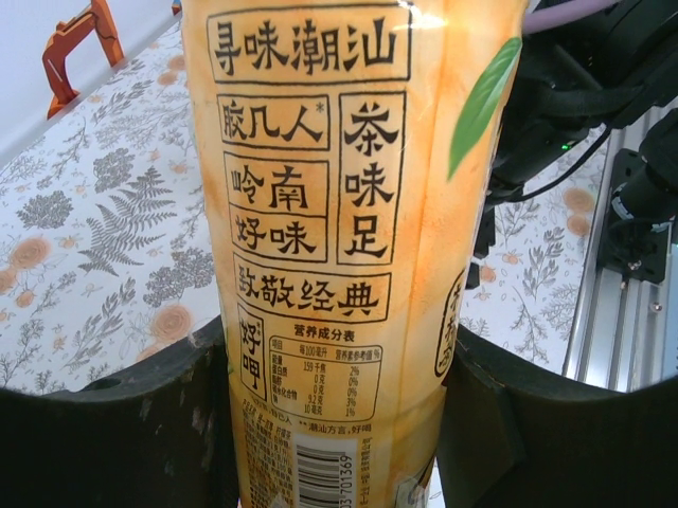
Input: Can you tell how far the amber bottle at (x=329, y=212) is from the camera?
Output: Approximately 6.2 centimeters
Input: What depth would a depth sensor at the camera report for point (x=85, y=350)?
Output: Approximately 41.1 centimeters
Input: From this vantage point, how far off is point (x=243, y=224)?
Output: Approximately 6.8 centimeters
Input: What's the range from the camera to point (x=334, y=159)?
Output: Approximately 5.9 centimeters
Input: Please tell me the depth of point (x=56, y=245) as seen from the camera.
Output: Approximately 47.2 centimeters
